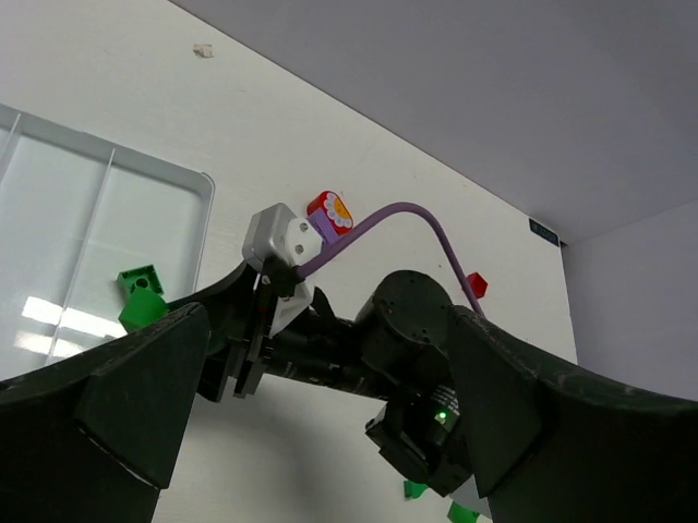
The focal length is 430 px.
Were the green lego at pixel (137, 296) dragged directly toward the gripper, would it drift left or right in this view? right
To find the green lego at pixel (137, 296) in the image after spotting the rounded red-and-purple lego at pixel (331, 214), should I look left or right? left
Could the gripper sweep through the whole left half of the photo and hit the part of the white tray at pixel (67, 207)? yes
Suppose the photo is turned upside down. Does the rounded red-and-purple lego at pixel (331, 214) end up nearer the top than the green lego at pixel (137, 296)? no
